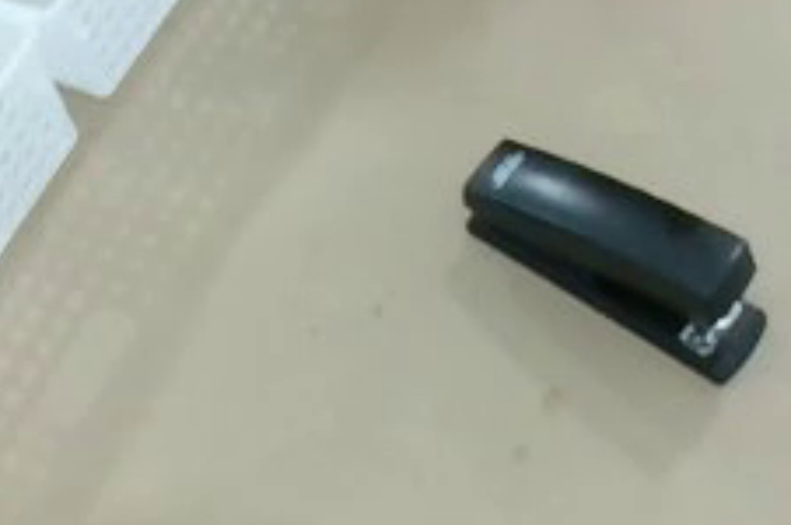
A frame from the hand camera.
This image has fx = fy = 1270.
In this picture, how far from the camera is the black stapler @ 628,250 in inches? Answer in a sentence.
I'd estimate 16.7 inches.
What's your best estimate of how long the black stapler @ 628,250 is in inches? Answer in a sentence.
I'd put the black stapler @ 628,250 at 4.6 inches.
